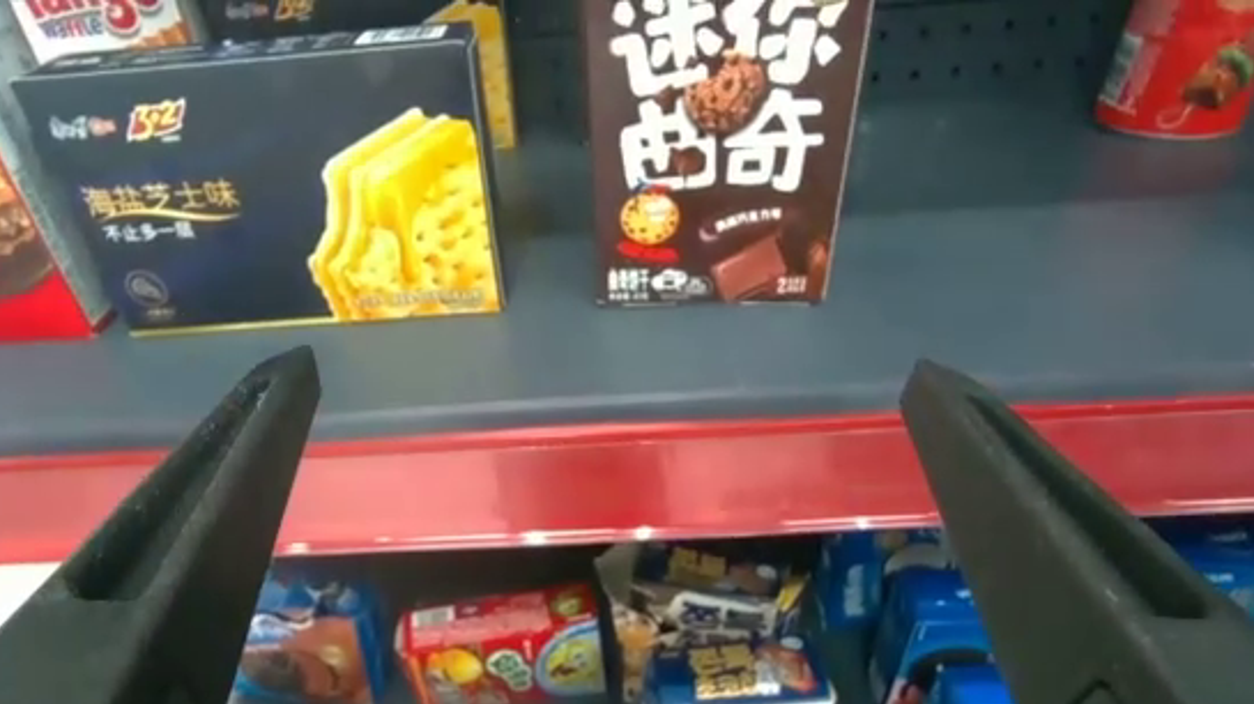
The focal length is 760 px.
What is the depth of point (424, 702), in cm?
62.6
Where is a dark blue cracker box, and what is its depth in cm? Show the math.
Pixel: (265, 169)
Edge pixels: (66, 203), (485, 166)
Size in pixels = sqrt((485 - 66)**2 + (203 - 166)**2) = 421 px
True size ~ 16.2 cm
Distance = focal length * true size / size in pixels = 760 * 16.2 / 421 = 29.2 cm
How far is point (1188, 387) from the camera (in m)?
0.26
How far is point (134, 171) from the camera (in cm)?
27.6
